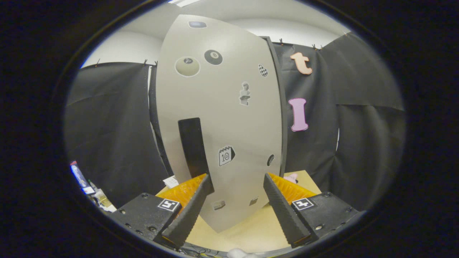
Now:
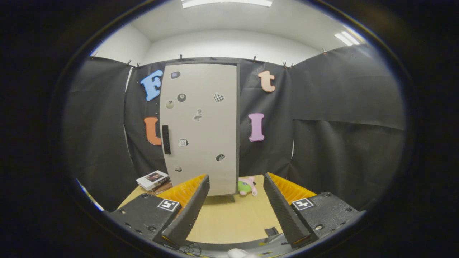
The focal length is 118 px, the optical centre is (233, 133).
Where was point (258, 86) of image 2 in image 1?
[294, 68]
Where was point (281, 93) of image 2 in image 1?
[319, 76]
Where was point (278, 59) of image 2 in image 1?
[305, 41]
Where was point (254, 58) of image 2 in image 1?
[281, 40]
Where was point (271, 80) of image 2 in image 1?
[305, 62]
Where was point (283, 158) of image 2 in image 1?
[327, 151]
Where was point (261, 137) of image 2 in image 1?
[305, 126]
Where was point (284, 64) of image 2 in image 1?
[313, 46]
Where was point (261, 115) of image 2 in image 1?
[303, 101]
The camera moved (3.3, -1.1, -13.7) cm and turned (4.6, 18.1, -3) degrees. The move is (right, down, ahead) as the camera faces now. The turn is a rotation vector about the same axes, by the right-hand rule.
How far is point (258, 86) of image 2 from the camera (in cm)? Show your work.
Match in image 1: (294, 68)
Lens distortion: too large to triangulate
Depth by eye ≈ 111.4 cm
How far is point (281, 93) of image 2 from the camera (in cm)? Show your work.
Match in image 1: (319, 76)
Lens distortion: too large to triangulate
Depth by eye ≈ 116.5 cm
